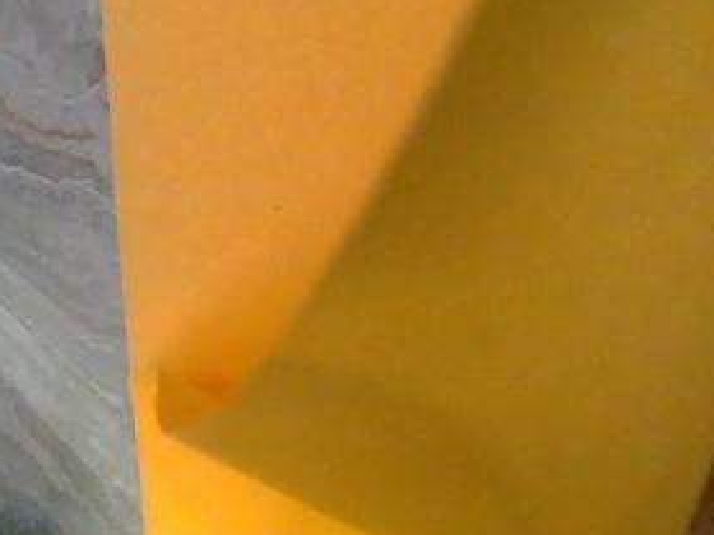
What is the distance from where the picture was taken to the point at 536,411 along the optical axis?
0.228 feet

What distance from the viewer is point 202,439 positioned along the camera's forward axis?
3.84 inches

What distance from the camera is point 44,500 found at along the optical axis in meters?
0.15

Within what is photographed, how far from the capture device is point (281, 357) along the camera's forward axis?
8.6 centimetres

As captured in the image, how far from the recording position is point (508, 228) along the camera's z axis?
6.7cm

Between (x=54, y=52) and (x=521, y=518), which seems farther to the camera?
(x=54, y=52)

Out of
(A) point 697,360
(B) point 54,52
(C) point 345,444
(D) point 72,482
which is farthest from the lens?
(D) point 72,482

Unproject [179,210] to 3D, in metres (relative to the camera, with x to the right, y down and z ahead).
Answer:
(-0.017, -0.005, 0.093)

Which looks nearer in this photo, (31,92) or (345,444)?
(345,444)

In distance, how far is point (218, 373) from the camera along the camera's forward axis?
94 millimetres

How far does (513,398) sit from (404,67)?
24 mm

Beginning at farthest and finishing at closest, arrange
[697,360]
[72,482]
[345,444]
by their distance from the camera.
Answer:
[72,482], [345,444], [697,360]

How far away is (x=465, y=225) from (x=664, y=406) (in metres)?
0.02

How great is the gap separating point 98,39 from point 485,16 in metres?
0.06

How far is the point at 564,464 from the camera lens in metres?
0.07

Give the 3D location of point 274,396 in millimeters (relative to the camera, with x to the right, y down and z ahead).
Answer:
(-7, 11, 88)

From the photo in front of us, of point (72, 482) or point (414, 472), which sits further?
point (72, 482)

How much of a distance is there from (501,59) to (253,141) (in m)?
0.03

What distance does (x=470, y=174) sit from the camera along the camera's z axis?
6.7 cm

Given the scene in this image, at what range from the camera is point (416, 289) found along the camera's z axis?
7.4 centimetres

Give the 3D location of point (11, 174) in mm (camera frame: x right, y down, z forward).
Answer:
(-47, -13, 130)
